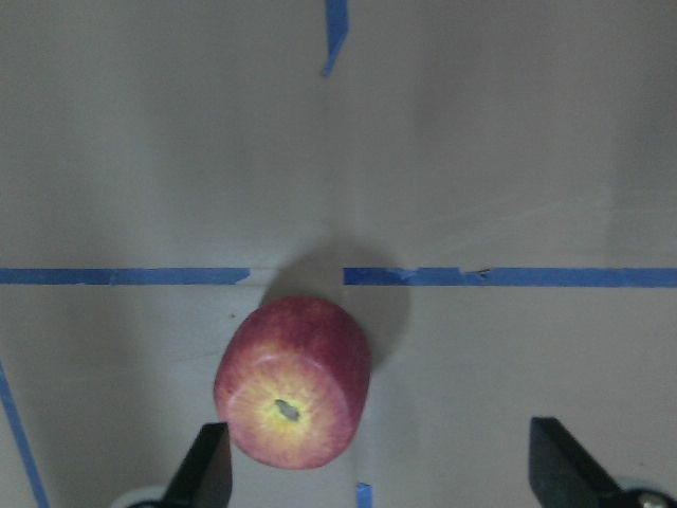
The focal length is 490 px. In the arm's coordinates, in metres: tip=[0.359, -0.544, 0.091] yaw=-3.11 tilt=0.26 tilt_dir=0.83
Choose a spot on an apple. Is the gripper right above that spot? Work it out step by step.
Apple: pixel (294, 367)
Going straight down, the gripper lands at: (400, 311)
Error right in the picture ≈ -0.041 m
Error up in the picture ≈ -0.006 m
Picture right, in the arm's axes = (cos(yaw), sin(yaw)) = (cos(-3.11), sin(-3.11)) = (-1.000, -0.032)
Picture up, in the arm's axes = (-sin(yaw), cos(yaw)) = (0.032, -1.000)
Move = error right × picture right + error up × picture up = -0.041 × (-1.000, -0.032) + (-0.006) × (0.032, -1.000) = (0.041, 0.007) m
New position = tip + move = (0.359, -0.544) + (0.041, 0.007) = (0.400, -0.537) m
Length of the move = √(0.041² + 0.007²) = 0.042 m
Lined up (within 0.02 m)? 0.042 ≥ 0.02, so no
